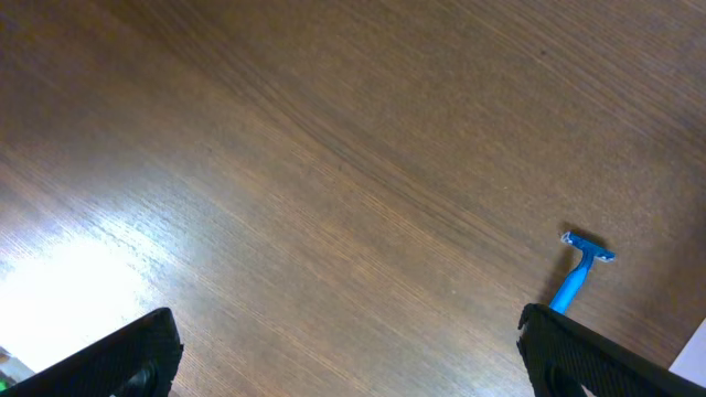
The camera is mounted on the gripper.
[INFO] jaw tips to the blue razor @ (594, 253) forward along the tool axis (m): 0.185
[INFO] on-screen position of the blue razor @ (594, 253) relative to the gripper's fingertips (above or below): above
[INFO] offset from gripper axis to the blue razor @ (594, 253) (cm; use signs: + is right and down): 20.8, 10.5
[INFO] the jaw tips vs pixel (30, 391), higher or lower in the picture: higher
